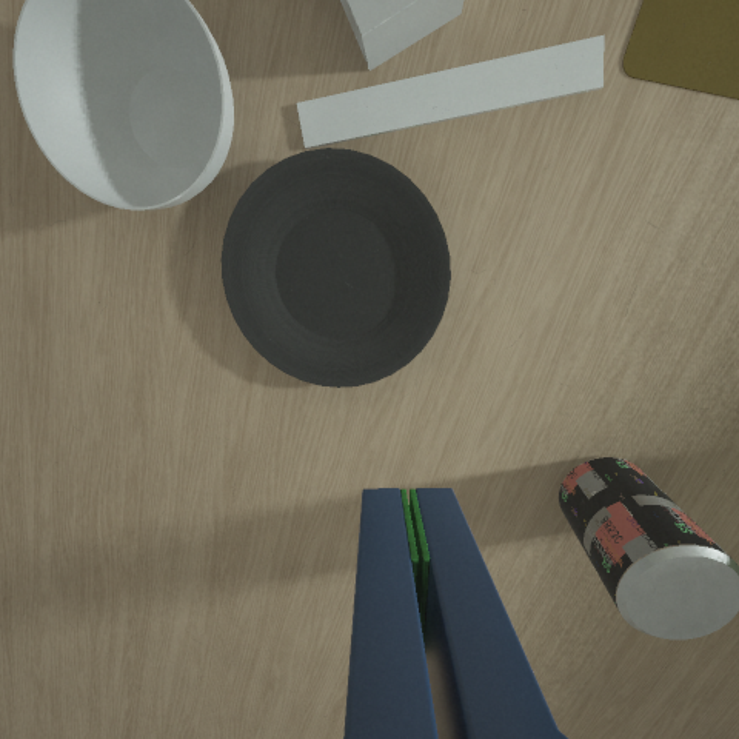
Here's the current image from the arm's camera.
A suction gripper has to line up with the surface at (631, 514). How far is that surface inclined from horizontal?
about 90 degrees
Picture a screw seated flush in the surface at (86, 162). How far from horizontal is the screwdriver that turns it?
about 26 degrees
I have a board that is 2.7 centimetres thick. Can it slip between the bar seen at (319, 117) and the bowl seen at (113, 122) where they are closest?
yes
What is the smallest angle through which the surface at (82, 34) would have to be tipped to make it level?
about 59 degrees
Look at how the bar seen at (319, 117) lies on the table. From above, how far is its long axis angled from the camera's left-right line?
about 9 degrees
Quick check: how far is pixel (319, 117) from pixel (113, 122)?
about 15.1 centimetres
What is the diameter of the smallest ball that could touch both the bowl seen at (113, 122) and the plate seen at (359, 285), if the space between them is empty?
about 2.0 centimetres
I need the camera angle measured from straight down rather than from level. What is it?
about 19 degrees
